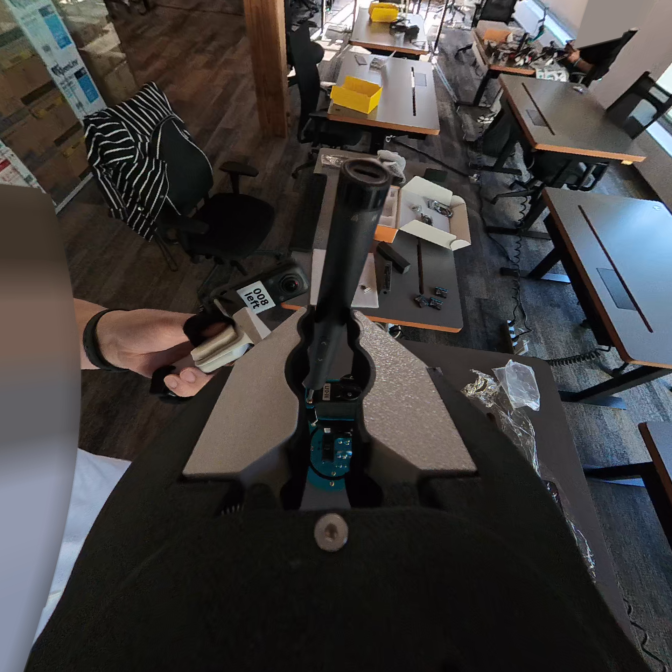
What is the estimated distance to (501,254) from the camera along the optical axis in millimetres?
2409

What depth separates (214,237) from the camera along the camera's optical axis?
163.1cm

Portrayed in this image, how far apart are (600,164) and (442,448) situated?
3.177 meters

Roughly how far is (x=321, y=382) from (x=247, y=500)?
119mm

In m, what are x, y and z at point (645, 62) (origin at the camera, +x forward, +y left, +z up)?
(3.232, -3.549, 3.132)

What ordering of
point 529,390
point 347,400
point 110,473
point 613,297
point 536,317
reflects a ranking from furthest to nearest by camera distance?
point 536,317, point 613,297, point 529,390, point 110,473, point 347,400

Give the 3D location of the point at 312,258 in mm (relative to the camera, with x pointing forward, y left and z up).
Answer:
(1263, 104, 349)

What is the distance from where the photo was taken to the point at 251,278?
316 mm

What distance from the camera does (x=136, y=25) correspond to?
14.734 feet

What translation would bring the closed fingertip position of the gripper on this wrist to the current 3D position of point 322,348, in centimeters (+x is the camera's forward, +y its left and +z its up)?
(0.2, 0.6, -2.0)

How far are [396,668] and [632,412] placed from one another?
8.456ft

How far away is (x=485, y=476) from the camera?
6.3cm

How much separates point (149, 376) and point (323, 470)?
0.293 m

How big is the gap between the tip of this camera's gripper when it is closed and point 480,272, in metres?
2.477

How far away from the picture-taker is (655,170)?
9.947 feet

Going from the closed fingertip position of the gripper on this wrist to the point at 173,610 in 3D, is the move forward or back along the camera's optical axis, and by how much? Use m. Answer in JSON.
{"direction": "back", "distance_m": 0.112}

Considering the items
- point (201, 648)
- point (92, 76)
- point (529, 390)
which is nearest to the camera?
point (201, 648)

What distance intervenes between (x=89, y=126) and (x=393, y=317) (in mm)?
1510

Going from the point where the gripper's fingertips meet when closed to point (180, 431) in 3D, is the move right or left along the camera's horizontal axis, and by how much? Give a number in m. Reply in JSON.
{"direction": "left", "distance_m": 0.039}

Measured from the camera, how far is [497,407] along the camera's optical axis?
595 millimetres

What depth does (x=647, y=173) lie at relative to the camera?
311.3cm

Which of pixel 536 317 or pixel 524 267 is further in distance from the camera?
pixel 524 267

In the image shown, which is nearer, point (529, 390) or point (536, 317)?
point (529, 390)

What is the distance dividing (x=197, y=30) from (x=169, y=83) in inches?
80.71

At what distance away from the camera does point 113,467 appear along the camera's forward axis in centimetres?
42.3

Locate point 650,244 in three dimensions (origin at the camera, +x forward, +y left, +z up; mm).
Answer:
(1560, -1738, 506)

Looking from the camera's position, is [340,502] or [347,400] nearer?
[347,400]
